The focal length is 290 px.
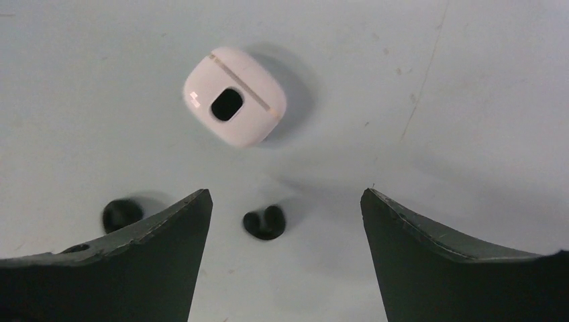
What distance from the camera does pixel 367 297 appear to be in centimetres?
19.9

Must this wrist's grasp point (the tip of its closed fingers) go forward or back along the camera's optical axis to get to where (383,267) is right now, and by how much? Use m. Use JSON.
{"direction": "back", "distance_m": 0.030}

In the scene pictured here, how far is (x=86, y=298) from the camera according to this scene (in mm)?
59

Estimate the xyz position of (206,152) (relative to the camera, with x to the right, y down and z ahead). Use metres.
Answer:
(-0.049, -0.006, 0.175)

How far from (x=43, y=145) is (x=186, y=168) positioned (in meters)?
0.08

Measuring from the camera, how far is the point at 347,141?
0.606 feet

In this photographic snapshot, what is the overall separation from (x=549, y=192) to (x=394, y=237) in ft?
0.59

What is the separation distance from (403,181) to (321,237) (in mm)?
66

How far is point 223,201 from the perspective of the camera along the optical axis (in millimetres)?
180

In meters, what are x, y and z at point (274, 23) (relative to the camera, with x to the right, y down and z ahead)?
(-0.008, -0.083, 0.172)

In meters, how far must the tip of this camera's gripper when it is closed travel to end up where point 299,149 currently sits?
0.04

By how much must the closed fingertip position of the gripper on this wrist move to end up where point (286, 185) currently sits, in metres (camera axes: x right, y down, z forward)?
(0.000, -0.002, 0.034)

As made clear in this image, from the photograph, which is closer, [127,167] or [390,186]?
[127,167]

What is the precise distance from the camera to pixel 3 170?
0.538ft

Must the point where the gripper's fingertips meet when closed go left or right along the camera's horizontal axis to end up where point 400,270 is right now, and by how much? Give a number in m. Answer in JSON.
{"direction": "right", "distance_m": 0.040}

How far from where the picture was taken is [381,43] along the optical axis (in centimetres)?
18.0

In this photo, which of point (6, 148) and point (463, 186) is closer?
point (6, 148)

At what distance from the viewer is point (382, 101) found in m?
0.18

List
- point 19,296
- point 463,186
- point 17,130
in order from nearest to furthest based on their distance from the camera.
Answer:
1. point 19,296
2. point 17,130
3. point 463,186

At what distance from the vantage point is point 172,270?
3.97 inches

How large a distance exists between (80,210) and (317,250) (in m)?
0.15

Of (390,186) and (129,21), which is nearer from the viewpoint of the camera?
(129,21)

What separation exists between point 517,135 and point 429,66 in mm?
82

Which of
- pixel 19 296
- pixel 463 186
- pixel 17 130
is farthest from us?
pixel 463 186

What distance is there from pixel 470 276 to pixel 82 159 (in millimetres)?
194

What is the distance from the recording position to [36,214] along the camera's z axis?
0.553 feet

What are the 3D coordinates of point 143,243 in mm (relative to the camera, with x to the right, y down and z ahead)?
(-41, 23, 81)
